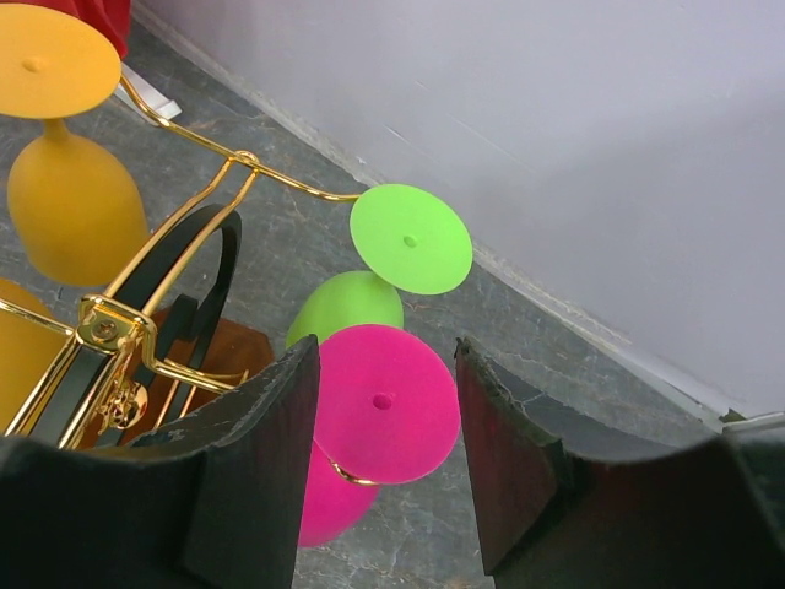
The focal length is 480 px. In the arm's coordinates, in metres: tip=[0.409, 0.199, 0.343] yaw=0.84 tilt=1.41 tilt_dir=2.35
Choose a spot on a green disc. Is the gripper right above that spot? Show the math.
Green disc: pixel (412, 239)
Going straight down, the gripper lands at: (335, 408)
Error right in the image ≈ 0.042 m
Error up in the image ≈ 0.103 m
Image right, in the arm's axes = (cos(yaw), sin(yaw)) = (cos(0.84), sin(0.84)) = (0.667, 0.745)
Image up, in the arm's axes = (-sin(yaw), cos(yaw)) = (-0.745, 0.667)
Move = error right × image right + error up × image up = 0.042 × (0.667, 0.745) + 0.103 × (-0.745, 0.667) = (-0.049, 0.100) m
Goal = tip + move = (0.409, 0.199) + (-0.049, 0.100) = (0.360, 0.299) m
Distance to move = √((-0.049)² + 0.100²) = 0.111 m
Lined up (within 0.02 m)? 0.111 ≥ 0.02, so no
